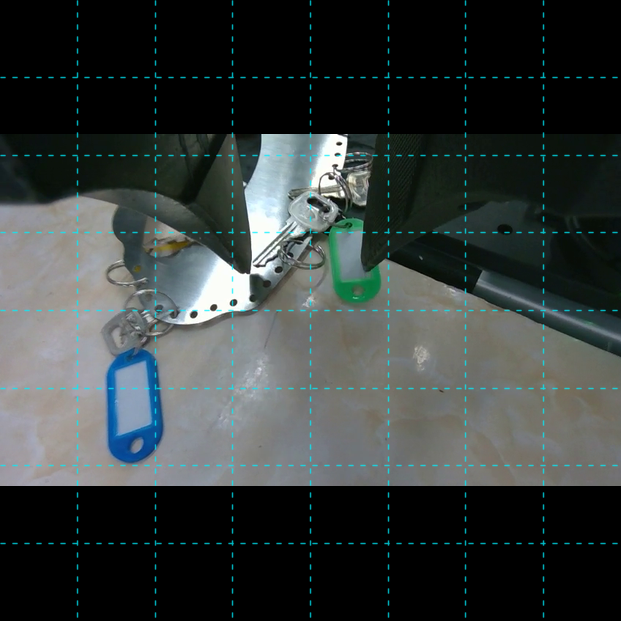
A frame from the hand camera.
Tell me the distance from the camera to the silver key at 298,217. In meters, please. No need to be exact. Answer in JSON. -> {"estimate_m": 0.17}
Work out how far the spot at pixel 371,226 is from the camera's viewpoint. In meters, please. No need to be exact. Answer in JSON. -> {"estimate_m": 0.11}
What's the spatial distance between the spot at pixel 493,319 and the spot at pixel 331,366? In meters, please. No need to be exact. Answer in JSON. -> {"estimate_m": 0.07}
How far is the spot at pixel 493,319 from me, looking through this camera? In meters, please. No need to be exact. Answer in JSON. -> {"estimate_m": 0.13}
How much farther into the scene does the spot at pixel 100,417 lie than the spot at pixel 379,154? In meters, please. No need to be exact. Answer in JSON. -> {"estimate_m": 0.03}
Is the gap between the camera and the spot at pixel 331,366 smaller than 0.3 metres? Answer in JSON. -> {"estimate": true}
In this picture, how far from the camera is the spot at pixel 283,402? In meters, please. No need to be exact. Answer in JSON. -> {"estimate_m": 0.13}
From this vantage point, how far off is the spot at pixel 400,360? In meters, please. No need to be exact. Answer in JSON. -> {"estimate_m": 0.13}
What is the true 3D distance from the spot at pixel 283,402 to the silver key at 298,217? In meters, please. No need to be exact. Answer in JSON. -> {"estimate_m": 0.09}
